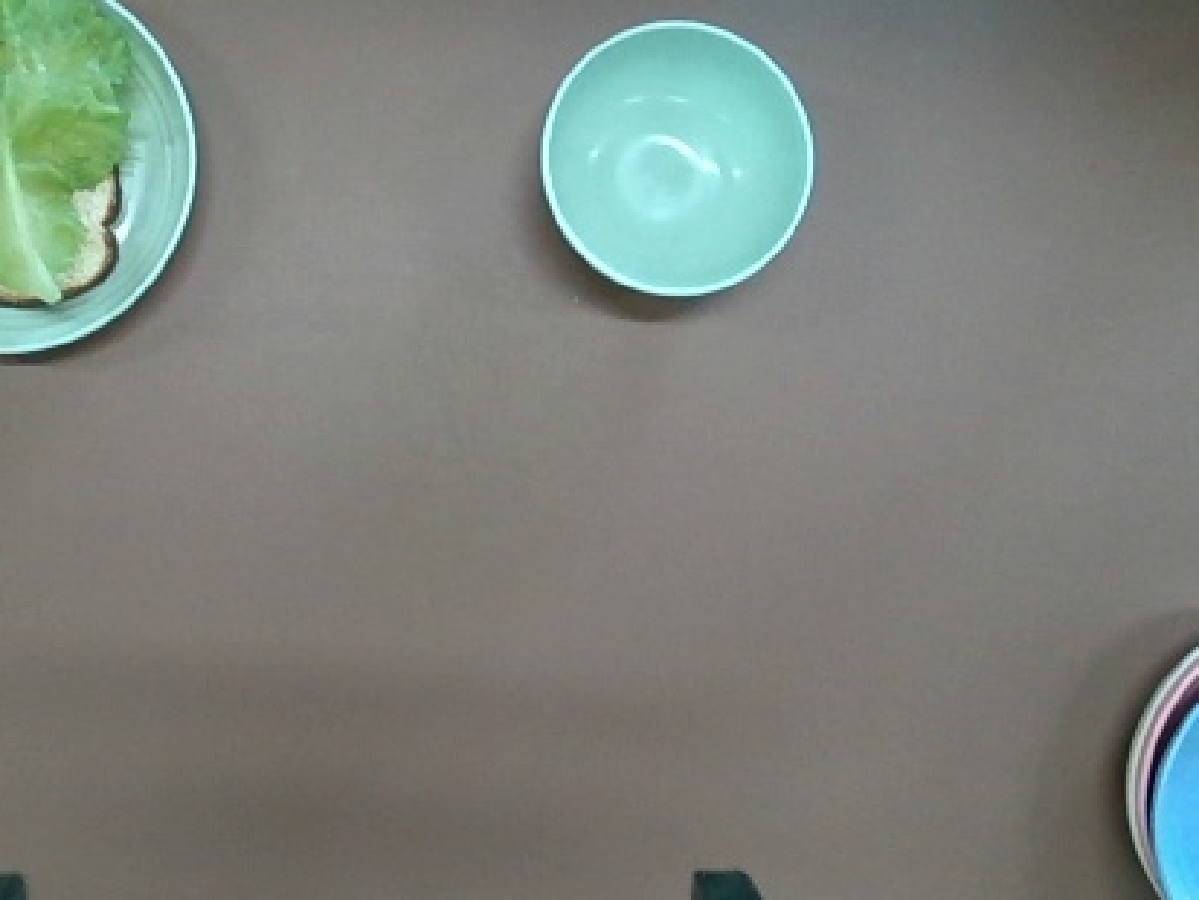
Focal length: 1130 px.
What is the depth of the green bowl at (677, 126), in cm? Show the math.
Actual size ≈ 13.4 cm
Opposite edges: (676, 21), (676, 294)
Size in pixels = 294 - 21 = 273 px
Depth = focal length * actual size / size in pixels = 1130 * 13.4 / 273 = 55.5 cm
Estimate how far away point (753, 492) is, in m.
0.606
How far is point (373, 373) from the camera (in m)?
0.601
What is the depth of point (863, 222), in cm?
60.3
